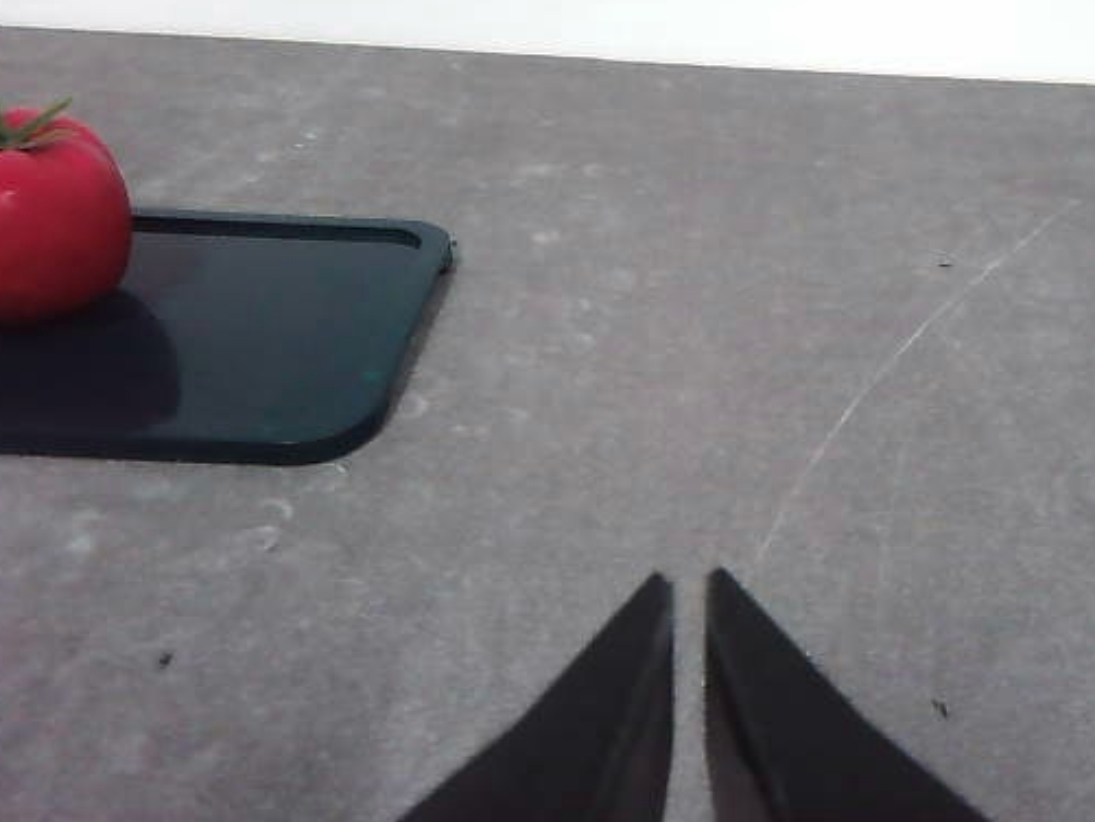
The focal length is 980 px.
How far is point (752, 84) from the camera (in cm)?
67.2
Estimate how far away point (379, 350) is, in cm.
35.9
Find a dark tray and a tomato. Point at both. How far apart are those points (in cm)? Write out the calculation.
Dark tray: pixel (252, 339), depth ≈ 36.6 cm
Tomato: pixel (46, 191), depth ≈ 33.7 cm
Difference across the image ≈ 7.6 cm
Depth difference = 36.6 - 33.7 = 2.9 cm
Total distance = sqrt(difference across the image^2 + depth difference^2) = sqrt(7.6^2 + 2.9^2) = 8.1 cm
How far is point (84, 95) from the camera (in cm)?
57.5
